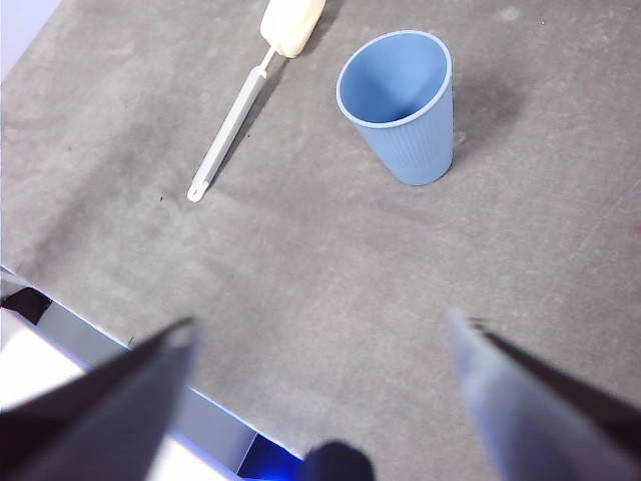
From the camera, how far is the surface at (561,242)? The camera is 34.2 cm from the surface at (561,242).
Check if the surface at (171,114) is closer to camera than the surface at (579,345). no
I'd like the distance from the camera to the surface at (220,24). It's 59.9 cm away.
